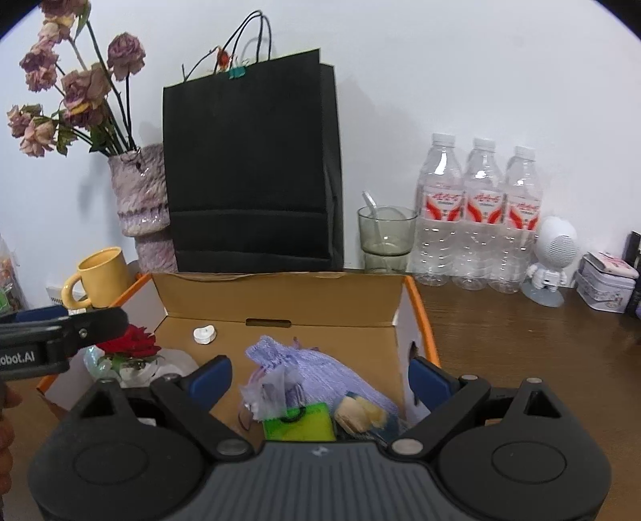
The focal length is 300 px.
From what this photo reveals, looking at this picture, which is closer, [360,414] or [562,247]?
[360,414]

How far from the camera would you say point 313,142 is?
30.9cm

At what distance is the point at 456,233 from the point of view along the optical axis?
15.24 inches

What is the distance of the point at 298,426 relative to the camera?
0.188 metres

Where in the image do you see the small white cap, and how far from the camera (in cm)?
(204, 334), 33.4 cm

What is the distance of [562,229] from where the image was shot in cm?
32.6

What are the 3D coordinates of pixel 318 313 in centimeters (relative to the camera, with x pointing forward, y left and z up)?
(35.0, 0.4, -2.9)

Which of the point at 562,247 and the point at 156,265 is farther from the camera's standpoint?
the point at 156,265

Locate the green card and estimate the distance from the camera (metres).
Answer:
[298, 422], 0.191 metres

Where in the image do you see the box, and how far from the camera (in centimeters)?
(280, 296), 34.4 centimeters

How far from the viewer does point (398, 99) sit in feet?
1.176

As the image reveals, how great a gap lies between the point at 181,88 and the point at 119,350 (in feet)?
1.169

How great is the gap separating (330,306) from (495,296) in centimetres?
26.5

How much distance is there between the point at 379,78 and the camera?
348mm

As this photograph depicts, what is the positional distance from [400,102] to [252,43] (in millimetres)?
257

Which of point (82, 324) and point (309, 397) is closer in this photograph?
point (82, 324)

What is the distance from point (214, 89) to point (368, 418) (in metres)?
0.414

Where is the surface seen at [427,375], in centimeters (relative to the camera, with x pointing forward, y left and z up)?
(11.5, -4.4, -3.6)

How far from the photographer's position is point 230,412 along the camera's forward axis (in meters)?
0.248

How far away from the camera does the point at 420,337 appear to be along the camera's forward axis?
9.50 inches

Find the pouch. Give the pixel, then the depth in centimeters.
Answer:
(316, 370), 23.9 centimeters
